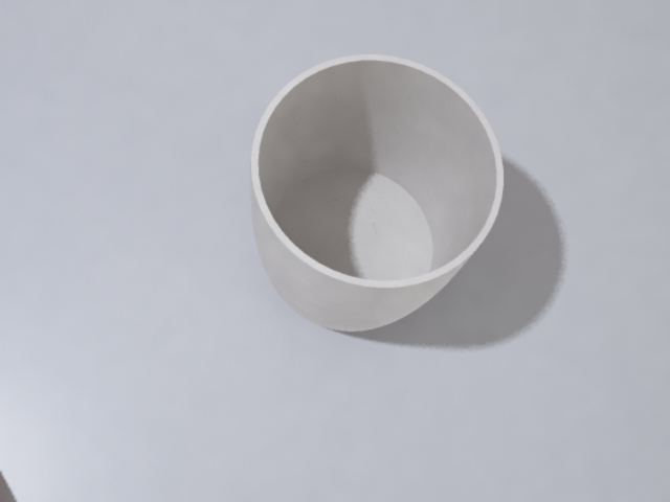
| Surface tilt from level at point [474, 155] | 89 degrees |
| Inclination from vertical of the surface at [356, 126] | 5 degrees |
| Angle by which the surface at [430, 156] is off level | 86 degrees |
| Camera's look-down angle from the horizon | 70 degrees |
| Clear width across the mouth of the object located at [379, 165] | 0.107 meters |
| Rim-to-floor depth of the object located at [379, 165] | 0.105 meters |
